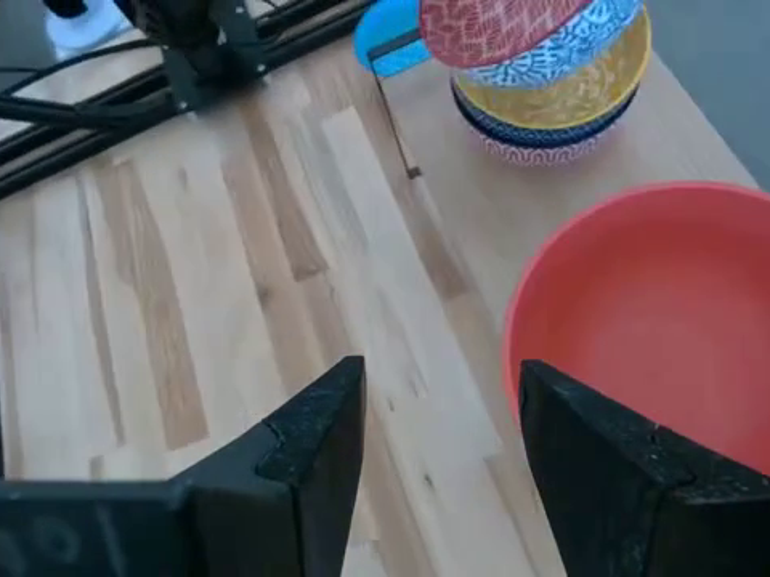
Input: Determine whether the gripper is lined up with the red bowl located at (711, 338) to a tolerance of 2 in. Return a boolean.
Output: false
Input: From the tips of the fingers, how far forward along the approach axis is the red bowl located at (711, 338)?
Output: Approx. 0.130 m.
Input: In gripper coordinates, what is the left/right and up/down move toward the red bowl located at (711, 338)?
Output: 0.142 m right, then 0.053 m down.
